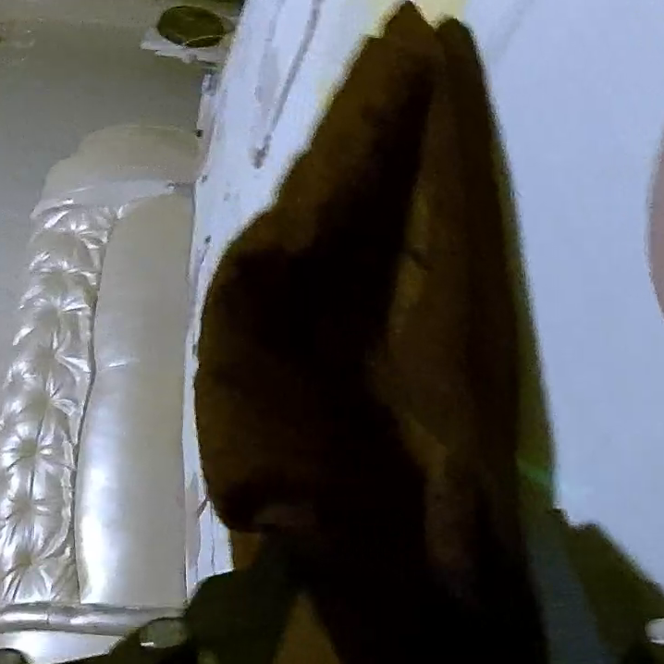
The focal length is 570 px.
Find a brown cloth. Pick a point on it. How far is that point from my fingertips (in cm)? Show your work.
Where the fingertips would meet: pixel (422, 533), depth ~ 12.9 cm
Brown cloth: pixel (397, 261), depth ~ 15.3 cm
Forward = object depth - fingertip depth = 15.3 - 12.9 = 2.4 cm
Right of the fingertips ~ -0.7 cm
Down from the fingertips ~ -6.8 cm
Distance = sqrt(forward**2 + right**2 + down**2) = sqrt(2.4**2 + (-0.7)**2 + (-6.8)**2) = 7.2 cm
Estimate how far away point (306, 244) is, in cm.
14.8
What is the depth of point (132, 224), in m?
1.441
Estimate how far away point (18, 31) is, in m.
1.993
